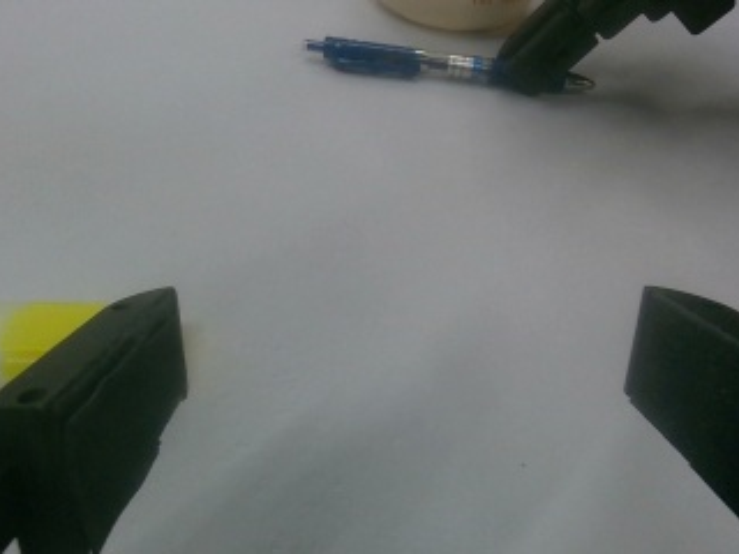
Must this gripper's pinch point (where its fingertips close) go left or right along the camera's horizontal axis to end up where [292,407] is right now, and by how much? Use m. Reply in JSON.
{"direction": "left", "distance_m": 0.028}

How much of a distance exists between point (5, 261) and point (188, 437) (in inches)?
3.55

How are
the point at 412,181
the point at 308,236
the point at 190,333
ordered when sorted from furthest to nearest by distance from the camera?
the point at 412,181
the point at 308,236
the point at 190,333

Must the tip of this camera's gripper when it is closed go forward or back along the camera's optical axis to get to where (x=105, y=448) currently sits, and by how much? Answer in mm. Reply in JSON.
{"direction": "back", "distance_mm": 47}

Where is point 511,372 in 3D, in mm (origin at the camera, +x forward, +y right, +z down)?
(149, 42, 28)

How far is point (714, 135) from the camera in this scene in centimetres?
24.5

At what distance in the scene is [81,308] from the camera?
0.444ft

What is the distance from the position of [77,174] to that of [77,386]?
0.155m

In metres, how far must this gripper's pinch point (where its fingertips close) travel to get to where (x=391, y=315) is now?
0.046

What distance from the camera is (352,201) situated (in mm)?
190

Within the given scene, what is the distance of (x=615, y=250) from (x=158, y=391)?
166 mm

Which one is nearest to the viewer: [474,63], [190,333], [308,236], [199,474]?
[199,474]

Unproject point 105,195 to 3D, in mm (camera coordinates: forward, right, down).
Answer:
(181, -98, -30)

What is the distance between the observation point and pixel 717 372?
0.074m

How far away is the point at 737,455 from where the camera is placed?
71 millimetres

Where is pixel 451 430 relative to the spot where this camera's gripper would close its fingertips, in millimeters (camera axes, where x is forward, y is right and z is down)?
(23, 15, 35)

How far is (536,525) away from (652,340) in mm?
61

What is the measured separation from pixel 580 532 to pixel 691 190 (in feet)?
0.523

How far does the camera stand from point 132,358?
0.074m

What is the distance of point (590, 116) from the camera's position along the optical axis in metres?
0.245

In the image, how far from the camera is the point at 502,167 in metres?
0.212

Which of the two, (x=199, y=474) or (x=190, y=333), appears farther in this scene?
(x=190, y=333)

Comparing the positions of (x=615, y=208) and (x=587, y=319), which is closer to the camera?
(x=587, y=319)

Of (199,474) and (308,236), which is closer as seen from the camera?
(199,474)

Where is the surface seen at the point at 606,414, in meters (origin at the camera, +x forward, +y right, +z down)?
(0.144, 0.067, 0.039)

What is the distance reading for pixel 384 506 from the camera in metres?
0.122
